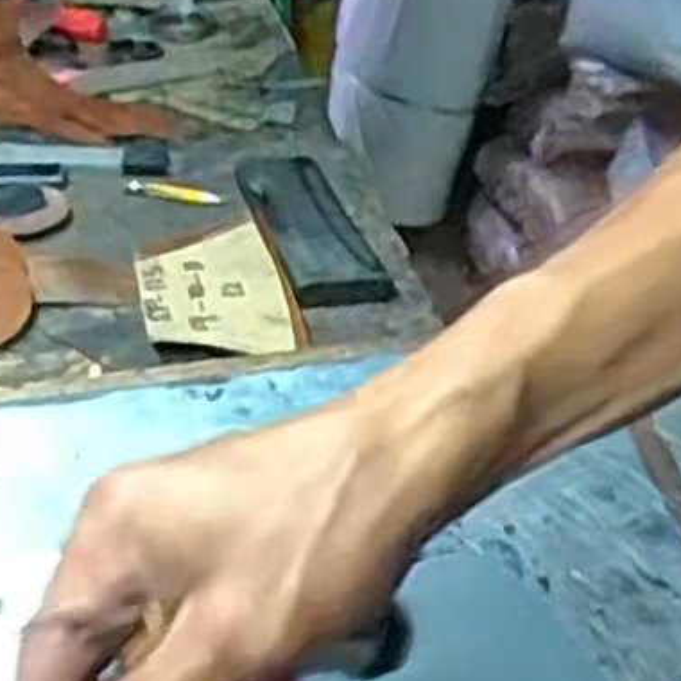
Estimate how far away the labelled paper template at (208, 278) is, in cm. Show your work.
Endpoints: (145, 329), (286, 279)
Physical size ≈ 7.9 cm
Apparent size = √((286 - 145)² + (329 - 279)²) = 150 px
Focal length ≈ 1260 px
Distance from the camera = focal length × physical size / apparent size = 1260 × 7.9 / 150 = 66.4 cm
